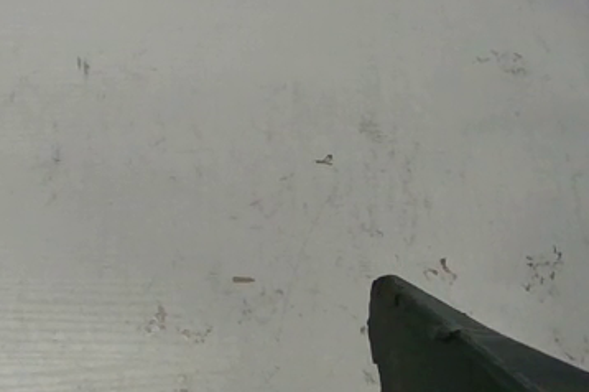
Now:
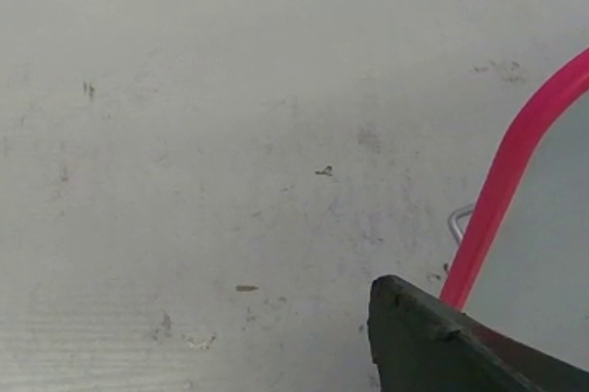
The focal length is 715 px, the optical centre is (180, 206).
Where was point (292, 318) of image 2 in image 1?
[288, 311]
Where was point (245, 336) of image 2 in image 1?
[241, 329]
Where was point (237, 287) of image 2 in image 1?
[234, 278]
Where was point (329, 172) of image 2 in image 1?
[330, 161]
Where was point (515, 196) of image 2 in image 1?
moved
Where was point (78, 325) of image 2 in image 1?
[69, 314]
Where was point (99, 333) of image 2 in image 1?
[91, 323]
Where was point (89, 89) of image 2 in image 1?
[84, 66]
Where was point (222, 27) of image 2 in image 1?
[223, 5]
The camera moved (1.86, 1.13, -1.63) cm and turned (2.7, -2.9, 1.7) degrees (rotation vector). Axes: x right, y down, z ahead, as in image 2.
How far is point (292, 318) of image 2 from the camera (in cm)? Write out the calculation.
In image 1: (288, 311)
Lens distortion: small
With the camera's turn undone = (288, 311) rotated by (-2.7, 2.9, -1.7) degrees = (330, 343)
Parallax in x = 330 - 292 = 38 px
Pixels from centre = 330 - 180 = 150 px
Depth = (focal length × move right - pixels from centre × move ahead) / parallax = (715 × 1.86 - 150 × (-1.63)) / 38 = (1329.9 - (-244.5)) / 38 = 1574.4 / 38 = 41.4 cm
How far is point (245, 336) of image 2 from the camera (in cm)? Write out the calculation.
In image 1: (241, 329)
Lens distortion: small
With the camera's turn undone = (241, 329) rotated by (-2.7, 2.9, -1.7) degrees = (283, 362)
Parallax in x = 283 - 245 = 38 px
Pixels from centre = 283 - 180 = 103 px
Depth = (focal length × move right - pixels from centre × move ahead) / parallax = (715 × 1.86 - 103 × (-1.63)) / 38 = (1329.9 - (-167.89)) / 38 = 1497.79 / 38 = 39.4 cm
